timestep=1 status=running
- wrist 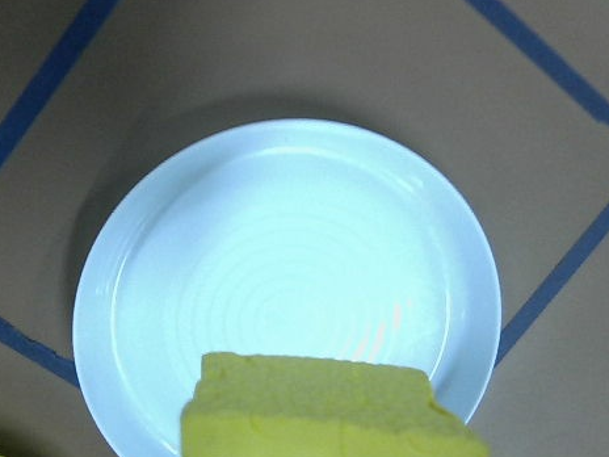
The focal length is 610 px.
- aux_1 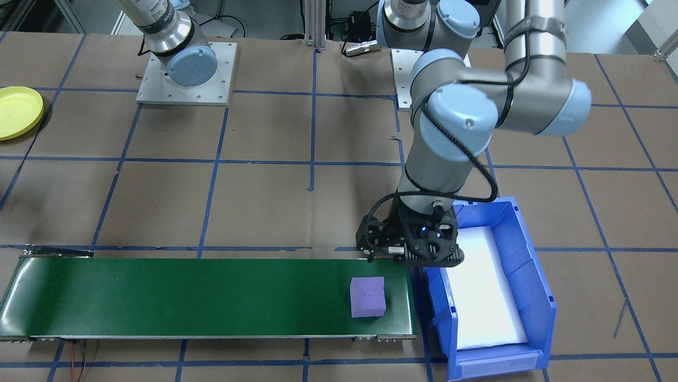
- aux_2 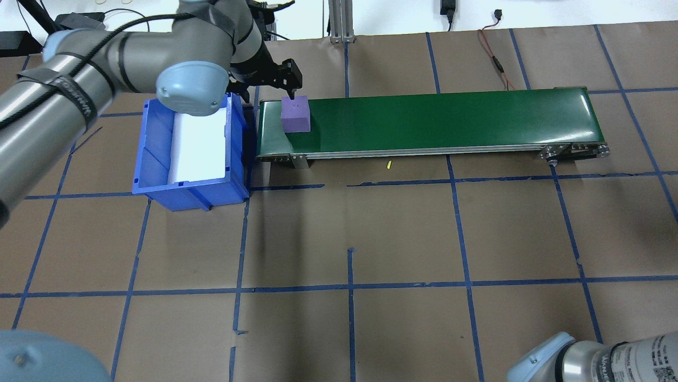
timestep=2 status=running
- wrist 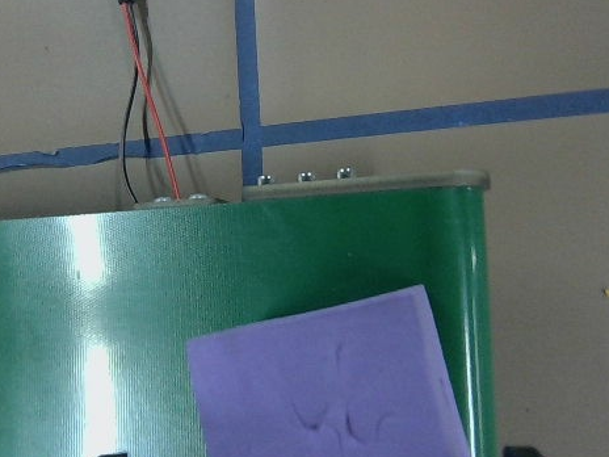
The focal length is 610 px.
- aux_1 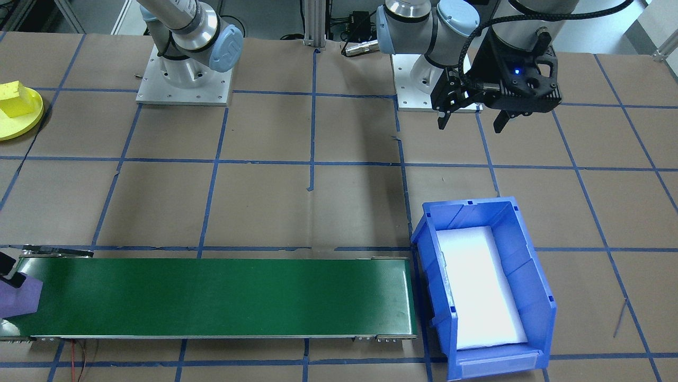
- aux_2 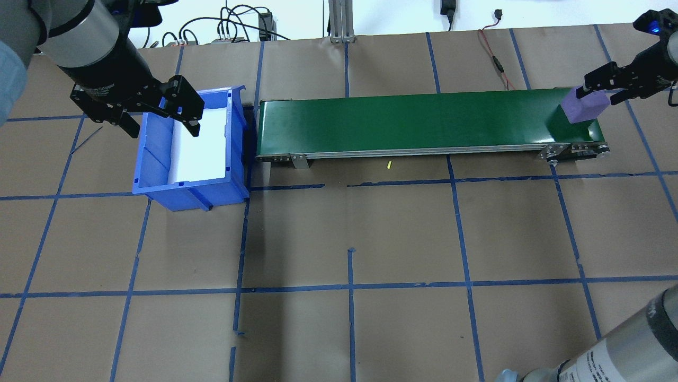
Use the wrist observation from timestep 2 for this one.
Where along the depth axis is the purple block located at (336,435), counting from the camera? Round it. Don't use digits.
Twenty centimetres.
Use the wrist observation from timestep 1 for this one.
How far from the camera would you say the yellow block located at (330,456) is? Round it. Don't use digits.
Twelve centimetres.
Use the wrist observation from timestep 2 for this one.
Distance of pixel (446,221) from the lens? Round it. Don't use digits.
Twenty-one centimetres.
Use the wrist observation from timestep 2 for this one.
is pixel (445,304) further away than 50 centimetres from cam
No.
